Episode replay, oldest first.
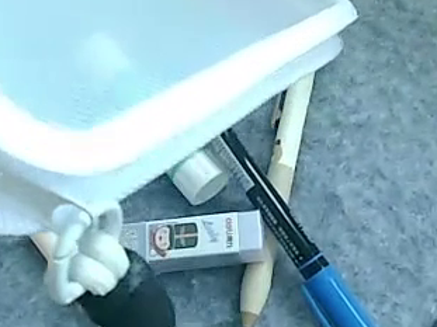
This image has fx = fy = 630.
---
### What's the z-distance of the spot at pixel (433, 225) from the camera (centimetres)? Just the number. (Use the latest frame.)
25.8

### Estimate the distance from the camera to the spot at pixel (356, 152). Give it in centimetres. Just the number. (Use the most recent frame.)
27.3

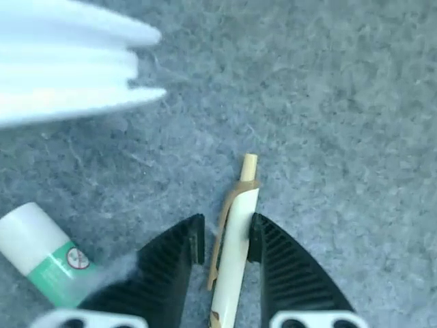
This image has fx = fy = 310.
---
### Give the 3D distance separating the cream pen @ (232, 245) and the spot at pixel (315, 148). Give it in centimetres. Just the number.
5.5

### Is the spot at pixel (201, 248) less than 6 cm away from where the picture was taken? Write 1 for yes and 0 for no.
0

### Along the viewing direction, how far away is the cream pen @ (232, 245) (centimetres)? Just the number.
12.6

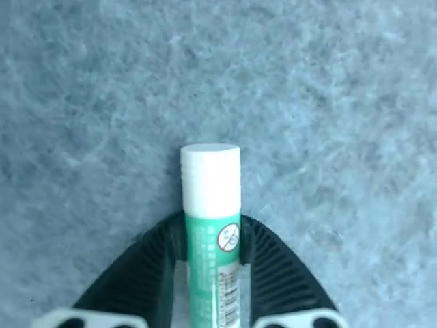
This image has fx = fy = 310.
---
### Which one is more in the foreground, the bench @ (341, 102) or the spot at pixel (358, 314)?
bench @ (341, 102)

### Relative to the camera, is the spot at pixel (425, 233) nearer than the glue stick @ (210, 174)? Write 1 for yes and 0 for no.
0

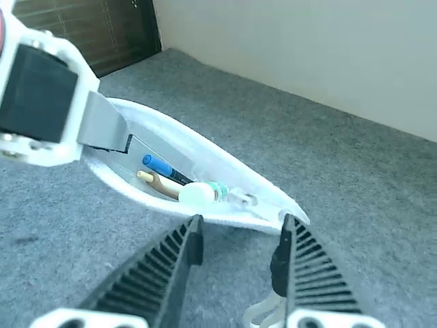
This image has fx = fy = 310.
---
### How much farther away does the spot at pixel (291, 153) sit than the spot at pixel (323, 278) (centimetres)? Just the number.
32.6

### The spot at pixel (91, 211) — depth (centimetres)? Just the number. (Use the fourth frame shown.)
36.1

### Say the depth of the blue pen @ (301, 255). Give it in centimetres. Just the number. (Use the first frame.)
23.8

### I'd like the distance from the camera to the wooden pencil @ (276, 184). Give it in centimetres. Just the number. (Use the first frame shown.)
25.8

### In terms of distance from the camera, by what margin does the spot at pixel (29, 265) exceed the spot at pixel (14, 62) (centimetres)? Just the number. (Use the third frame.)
2.2

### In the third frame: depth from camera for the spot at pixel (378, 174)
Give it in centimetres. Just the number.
11.5

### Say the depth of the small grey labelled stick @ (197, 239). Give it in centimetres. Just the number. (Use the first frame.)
23.3

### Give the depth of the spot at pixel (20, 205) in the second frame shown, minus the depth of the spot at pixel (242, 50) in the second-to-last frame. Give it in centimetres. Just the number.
3.1

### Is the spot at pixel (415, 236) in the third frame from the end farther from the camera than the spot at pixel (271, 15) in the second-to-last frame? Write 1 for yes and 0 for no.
1

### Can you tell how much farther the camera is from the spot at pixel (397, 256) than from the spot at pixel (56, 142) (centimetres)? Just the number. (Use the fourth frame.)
16.1

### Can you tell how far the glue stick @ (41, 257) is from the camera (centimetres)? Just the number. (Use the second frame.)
11.6

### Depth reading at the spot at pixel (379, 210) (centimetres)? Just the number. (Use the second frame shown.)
13.6

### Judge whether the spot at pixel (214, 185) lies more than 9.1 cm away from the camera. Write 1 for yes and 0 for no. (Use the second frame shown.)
1

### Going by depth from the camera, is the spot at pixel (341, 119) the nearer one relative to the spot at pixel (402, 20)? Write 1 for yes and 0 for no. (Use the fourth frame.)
0

